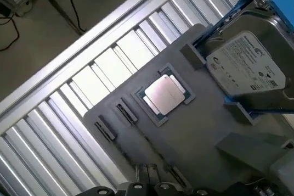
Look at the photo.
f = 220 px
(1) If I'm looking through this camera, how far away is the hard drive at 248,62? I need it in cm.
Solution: It's roughly 20 cm from the lens.
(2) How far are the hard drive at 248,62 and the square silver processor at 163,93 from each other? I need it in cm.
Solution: That's roughly 11 cm.
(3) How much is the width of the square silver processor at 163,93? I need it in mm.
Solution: Maybe 49 mm.
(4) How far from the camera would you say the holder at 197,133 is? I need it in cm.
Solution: 29 cm.
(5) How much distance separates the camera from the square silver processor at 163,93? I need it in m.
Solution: 0.28 m, roughly.
